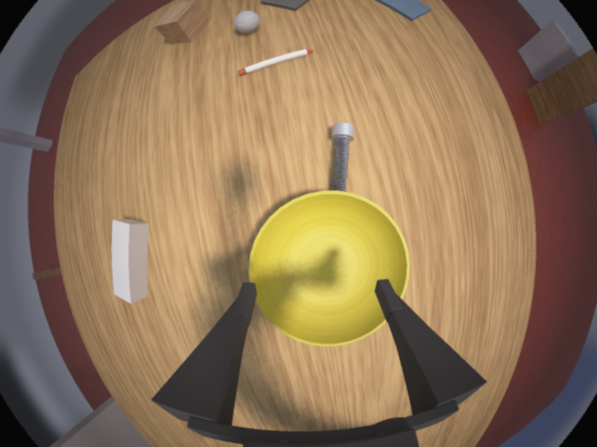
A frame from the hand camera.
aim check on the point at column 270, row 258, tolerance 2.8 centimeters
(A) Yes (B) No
(B) No
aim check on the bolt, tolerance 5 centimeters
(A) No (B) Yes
(A) No
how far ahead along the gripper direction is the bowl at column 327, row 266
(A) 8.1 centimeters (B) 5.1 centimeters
(A) 8.1 centimeters
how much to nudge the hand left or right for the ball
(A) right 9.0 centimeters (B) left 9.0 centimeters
(B) left 9.0 centimeters
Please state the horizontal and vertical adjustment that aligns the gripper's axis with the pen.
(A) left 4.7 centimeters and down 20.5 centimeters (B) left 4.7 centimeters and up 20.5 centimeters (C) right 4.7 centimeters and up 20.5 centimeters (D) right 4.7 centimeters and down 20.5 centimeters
(B) left 4.7 centimeters and up 20.5 centimeters
